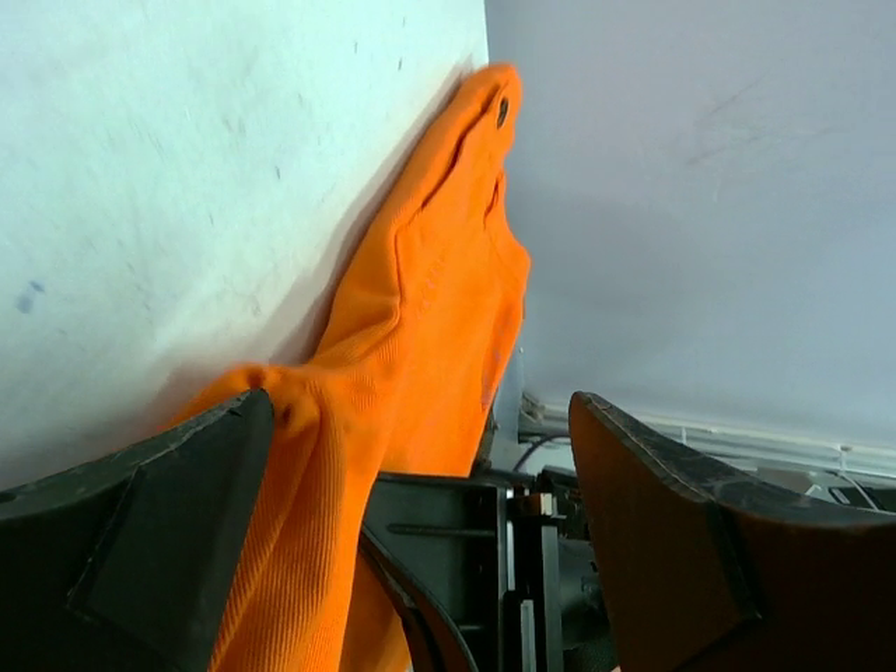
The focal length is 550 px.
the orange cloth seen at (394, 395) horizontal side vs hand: left
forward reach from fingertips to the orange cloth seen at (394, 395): 4.1 cm
